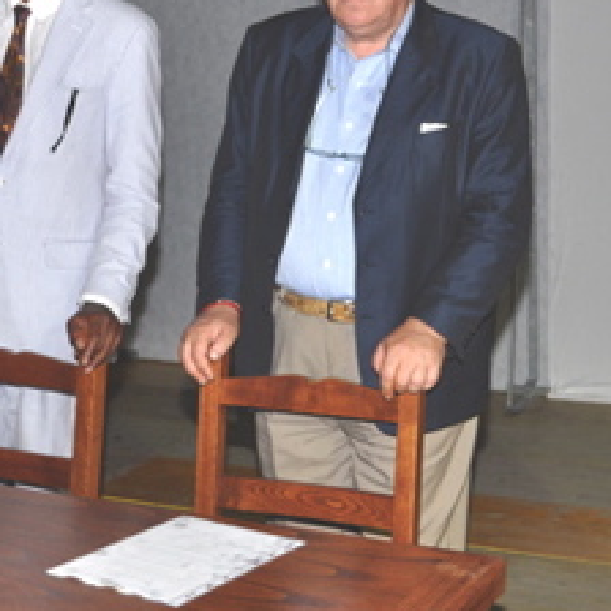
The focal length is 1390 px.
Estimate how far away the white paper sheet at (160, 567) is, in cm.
168.0
